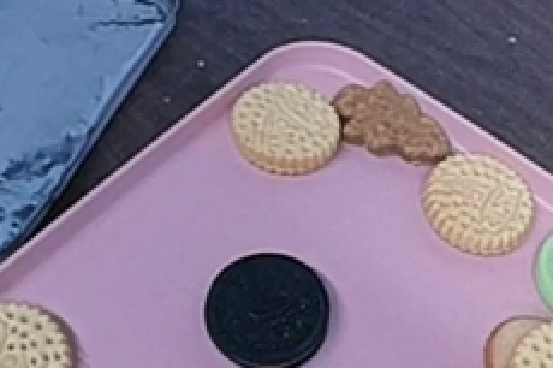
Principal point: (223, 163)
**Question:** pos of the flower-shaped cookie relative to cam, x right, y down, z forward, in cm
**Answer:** (7.1, -1.8, 35.4)

